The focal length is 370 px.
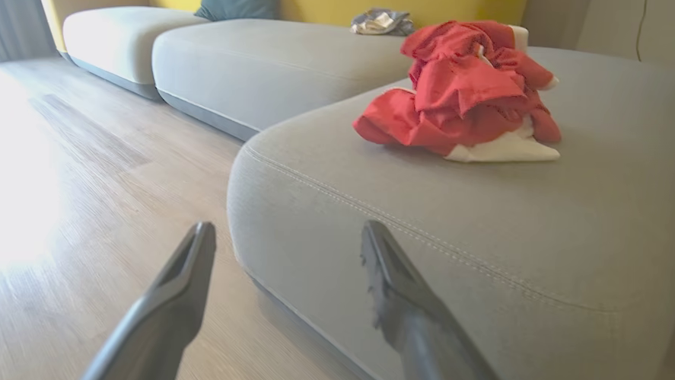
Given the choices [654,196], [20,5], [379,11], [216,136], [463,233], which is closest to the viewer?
[463,233]

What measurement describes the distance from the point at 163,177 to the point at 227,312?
1.948 feet

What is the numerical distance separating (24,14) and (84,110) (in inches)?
65.34

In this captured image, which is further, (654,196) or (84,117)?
(84,117)

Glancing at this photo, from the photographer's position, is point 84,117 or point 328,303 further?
point 84,117

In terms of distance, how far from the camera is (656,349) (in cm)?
34.3

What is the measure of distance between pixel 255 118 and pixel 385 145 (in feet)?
2.433

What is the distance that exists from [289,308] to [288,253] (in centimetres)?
14.9

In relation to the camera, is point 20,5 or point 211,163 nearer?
point 211,163

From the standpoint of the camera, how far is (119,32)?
1.526 meters

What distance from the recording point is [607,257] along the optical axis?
349 mm

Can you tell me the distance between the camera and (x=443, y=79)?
17.43 inches

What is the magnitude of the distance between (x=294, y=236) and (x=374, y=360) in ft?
0.602

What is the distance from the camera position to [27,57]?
2484mm

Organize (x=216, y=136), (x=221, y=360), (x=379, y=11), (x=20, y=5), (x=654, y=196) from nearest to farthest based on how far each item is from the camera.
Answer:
(x=654, y=196)
(x=221, y=360)
(x=379, y=11)
(x=216, y=136)
(x=20, y=5)

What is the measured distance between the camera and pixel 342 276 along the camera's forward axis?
449mm

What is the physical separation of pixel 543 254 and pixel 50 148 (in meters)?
1.540

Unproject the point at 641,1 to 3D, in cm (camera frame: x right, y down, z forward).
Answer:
(101.0, -62.7, 128.1)

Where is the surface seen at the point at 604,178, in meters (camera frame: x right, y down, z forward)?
(0.298, -0.013, 0.438)

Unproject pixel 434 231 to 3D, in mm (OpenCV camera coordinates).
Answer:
(95, 41, 382)

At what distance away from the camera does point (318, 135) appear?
0.536 m

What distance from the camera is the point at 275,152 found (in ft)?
1.710

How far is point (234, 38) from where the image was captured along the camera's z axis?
1.196 m
